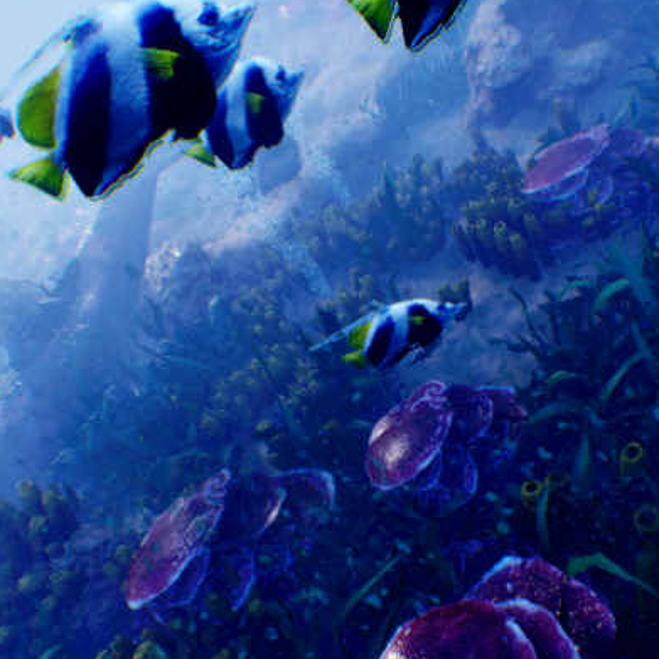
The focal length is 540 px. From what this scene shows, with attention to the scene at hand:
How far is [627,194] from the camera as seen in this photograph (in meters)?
5.51

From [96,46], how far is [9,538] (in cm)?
497

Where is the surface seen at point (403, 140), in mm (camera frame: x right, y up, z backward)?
(1499, 3571, -10876)

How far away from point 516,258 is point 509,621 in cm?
421

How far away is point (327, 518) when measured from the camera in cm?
459

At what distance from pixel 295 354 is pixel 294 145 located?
19.4ft

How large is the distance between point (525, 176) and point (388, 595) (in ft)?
15.5

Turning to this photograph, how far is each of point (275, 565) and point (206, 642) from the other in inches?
27.9

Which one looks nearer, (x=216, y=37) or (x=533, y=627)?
(x=216, y=37)

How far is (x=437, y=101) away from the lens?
1060 centimetres

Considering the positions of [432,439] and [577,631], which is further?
[432,439]

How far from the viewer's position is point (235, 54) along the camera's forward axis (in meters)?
1.85

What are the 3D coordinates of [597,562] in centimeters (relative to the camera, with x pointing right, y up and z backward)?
(131, -114, -240)

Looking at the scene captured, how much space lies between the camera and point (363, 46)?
1477cm

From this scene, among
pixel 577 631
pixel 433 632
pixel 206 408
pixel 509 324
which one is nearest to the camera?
pixel 433 632

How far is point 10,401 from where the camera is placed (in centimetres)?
897

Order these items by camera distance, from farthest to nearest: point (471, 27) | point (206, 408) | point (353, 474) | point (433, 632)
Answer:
point (471, 27) > point (206, 408) > point (353, 474) > point (433, 632)

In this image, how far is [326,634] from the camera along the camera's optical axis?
360 cm

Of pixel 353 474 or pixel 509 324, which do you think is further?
pixel 509 324

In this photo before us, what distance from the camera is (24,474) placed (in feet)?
27.4

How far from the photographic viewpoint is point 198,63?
1.84m

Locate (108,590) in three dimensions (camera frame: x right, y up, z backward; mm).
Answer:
(-2036, -2454, -4996)

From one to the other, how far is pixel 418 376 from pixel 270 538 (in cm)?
234
